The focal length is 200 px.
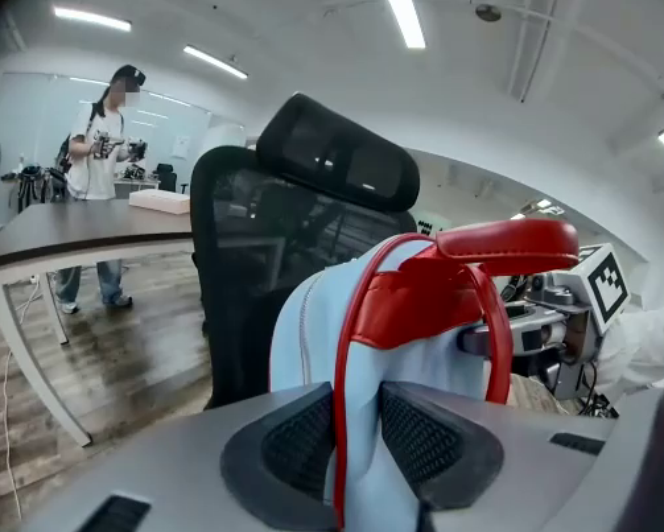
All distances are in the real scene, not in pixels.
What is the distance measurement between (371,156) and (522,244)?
0.402 metres

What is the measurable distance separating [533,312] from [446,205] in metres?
7.327

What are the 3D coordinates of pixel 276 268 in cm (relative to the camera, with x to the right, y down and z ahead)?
(-10.8, 0.4, 39.0)

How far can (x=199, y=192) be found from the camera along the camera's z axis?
0.308 m

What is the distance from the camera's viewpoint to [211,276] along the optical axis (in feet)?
1.094

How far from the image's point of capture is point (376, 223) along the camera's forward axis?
475 millimetres

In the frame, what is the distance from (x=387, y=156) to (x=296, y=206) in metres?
0.236

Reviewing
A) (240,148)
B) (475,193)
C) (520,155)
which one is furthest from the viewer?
(475,193)

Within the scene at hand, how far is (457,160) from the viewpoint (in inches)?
88.85

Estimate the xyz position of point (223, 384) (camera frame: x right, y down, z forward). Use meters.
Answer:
(-0.228, 0.233, 0.349)

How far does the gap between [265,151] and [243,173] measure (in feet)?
0.183

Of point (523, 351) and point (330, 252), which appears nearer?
point (523, 351)

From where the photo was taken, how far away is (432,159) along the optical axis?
101.26 inches

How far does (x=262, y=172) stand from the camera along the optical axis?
1.137 feet

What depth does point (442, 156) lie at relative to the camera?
235.1 cm

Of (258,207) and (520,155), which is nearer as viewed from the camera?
(258,207)

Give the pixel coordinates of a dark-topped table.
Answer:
[64, 231]

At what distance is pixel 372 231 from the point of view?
1.551ft
